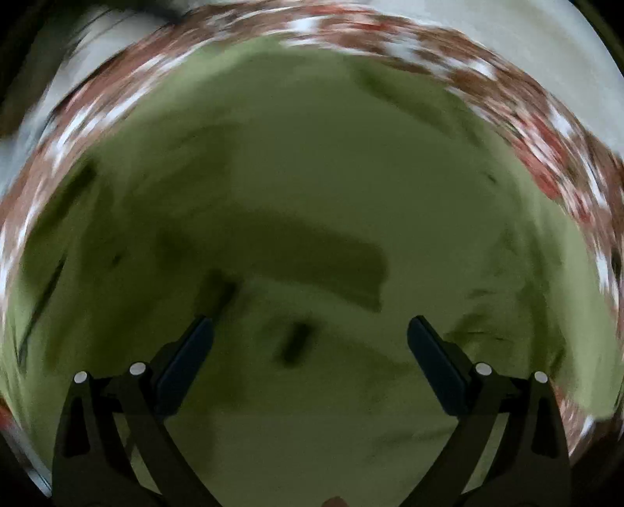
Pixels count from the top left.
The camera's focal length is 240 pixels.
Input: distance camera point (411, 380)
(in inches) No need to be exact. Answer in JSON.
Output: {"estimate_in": 6}
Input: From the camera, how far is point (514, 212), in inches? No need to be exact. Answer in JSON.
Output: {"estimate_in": 8}
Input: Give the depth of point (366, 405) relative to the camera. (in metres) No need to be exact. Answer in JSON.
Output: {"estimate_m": 0.14}
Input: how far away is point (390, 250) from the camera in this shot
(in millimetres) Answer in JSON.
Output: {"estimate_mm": 185}
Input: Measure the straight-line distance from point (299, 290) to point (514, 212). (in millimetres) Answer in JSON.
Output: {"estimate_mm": 269}
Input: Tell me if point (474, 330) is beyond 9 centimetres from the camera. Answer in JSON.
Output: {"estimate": true}
